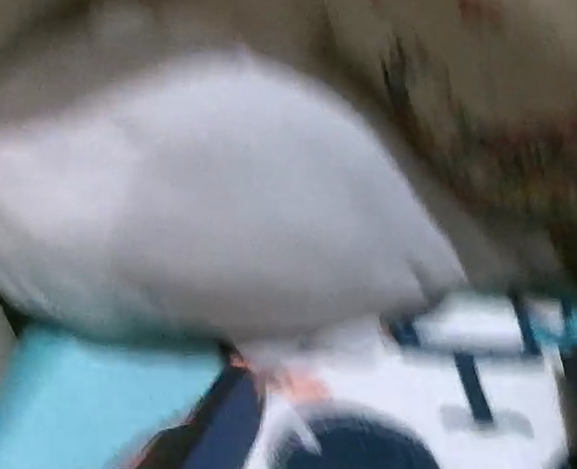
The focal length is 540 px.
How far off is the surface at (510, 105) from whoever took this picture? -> 26.8 centimetres
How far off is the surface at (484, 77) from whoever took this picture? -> 26.3 centimetres
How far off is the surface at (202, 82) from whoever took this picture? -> 31.0 centimetres
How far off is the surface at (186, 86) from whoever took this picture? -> 31.0 centimetres
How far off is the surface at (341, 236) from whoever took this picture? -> 31.6 centimetres
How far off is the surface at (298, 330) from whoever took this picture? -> 35.6 centimetres
